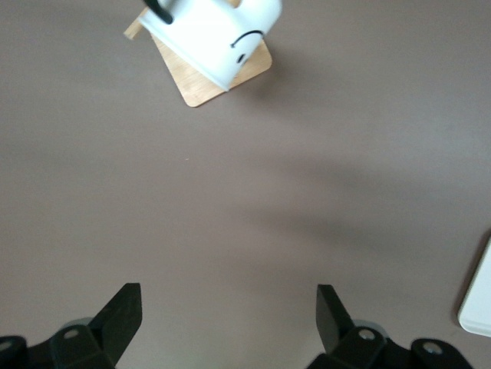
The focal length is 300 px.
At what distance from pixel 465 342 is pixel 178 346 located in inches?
22.96

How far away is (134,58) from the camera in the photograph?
50.3 centimetres

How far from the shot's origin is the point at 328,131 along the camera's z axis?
517 mm

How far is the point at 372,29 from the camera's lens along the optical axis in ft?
1.570

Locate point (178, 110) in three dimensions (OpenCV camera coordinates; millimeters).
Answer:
(-120, -135, 519)

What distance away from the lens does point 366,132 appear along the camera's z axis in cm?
51.5

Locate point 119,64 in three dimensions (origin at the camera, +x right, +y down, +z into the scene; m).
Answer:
(-0.221, -0.210, 0.506)

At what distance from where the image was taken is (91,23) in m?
0.494

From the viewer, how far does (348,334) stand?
11.0 centimetres

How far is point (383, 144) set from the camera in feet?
1.699

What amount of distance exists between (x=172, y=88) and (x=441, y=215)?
0.535 m

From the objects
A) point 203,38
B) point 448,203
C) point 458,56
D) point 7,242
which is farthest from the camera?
point 7,242

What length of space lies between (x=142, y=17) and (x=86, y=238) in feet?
1.568

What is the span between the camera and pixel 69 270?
1.944ft

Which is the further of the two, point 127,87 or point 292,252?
point 292,252

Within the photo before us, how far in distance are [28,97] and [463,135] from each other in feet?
2.508

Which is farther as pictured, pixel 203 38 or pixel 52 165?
pixel 52 165
